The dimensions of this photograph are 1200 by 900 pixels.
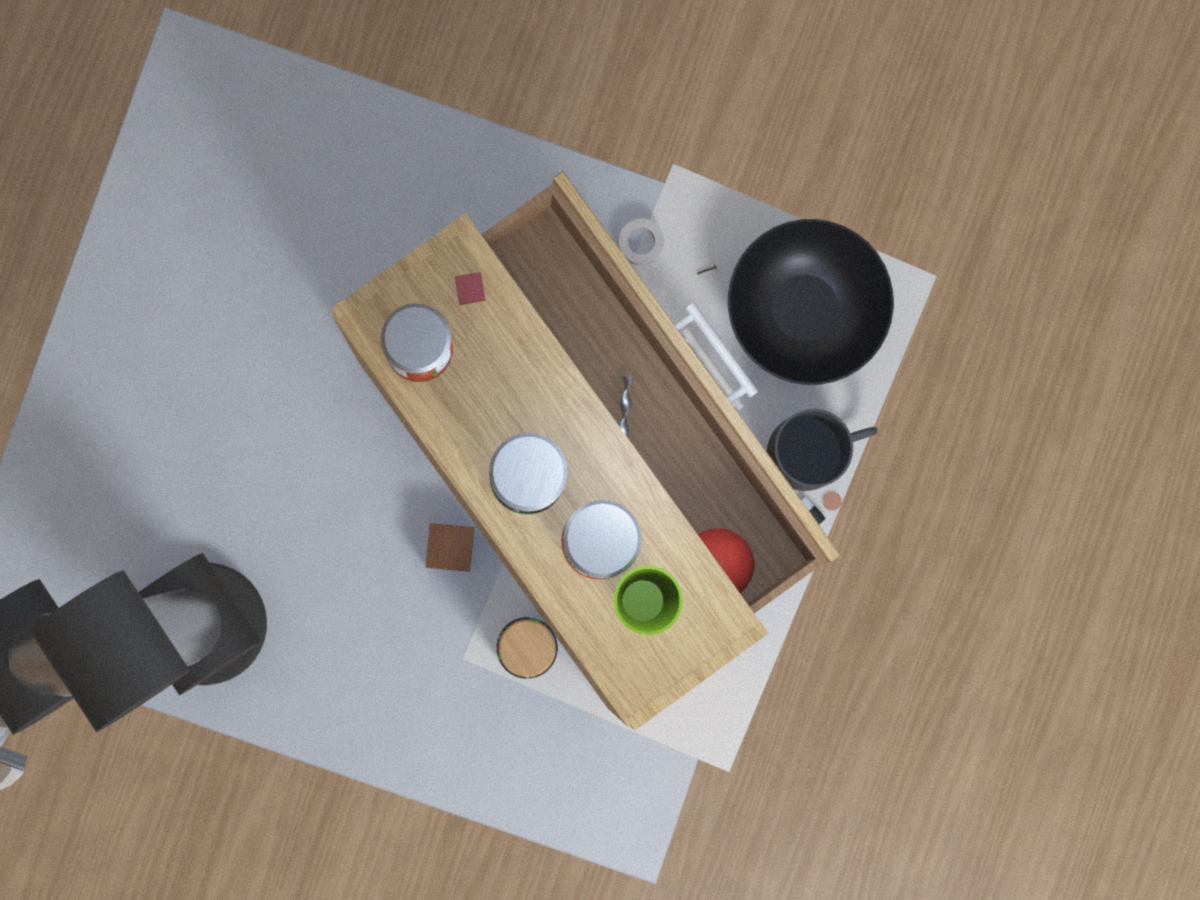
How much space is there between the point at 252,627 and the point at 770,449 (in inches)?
24.81

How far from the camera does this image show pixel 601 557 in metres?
2.90

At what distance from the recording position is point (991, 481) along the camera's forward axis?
4.53m

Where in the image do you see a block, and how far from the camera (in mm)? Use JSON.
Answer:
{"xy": [470, 288], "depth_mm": 2999}

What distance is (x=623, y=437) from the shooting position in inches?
118.98

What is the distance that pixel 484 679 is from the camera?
3.58m

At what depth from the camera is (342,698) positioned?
140.84 inches

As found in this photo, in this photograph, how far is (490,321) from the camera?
302.4 centimetres

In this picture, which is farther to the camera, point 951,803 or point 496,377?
point 951,803

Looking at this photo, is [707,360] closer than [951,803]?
Yes

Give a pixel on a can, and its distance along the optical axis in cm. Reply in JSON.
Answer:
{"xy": [527, 473], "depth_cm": 290.7}

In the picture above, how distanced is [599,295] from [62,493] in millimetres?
776

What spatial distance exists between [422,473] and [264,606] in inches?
9.41

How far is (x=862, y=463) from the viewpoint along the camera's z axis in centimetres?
452.4

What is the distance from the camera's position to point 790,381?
3.54 metres

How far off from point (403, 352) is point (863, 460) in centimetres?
172.8

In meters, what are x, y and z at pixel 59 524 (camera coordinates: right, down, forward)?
(-0.627, 0.086, 3.578)

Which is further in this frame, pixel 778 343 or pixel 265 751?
pixel 265 751

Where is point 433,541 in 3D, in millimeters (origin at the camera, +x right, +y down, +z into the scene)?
(-191, 105, 3540)
